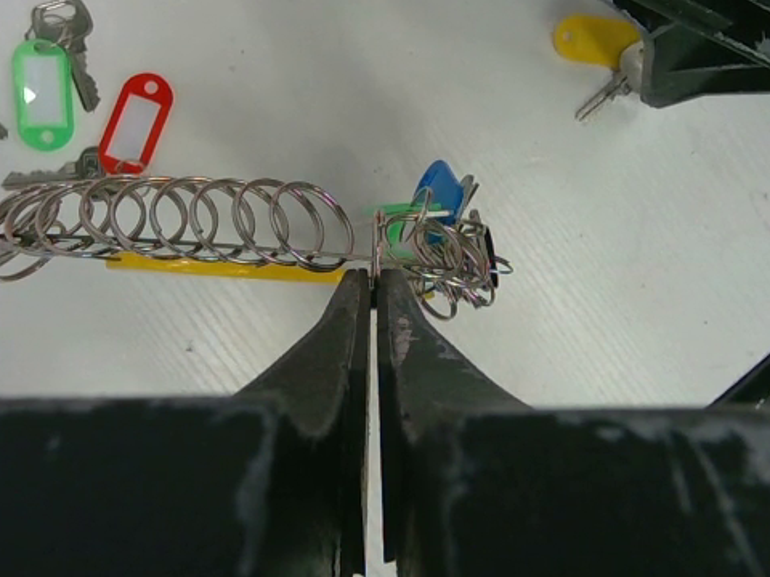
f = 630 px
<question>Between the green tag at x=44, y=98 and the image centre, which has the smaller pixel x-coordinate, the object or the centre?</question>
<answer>the object</answer>
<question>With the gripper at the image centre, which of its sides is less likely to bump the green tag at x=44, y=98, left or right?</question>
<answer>right</answer>
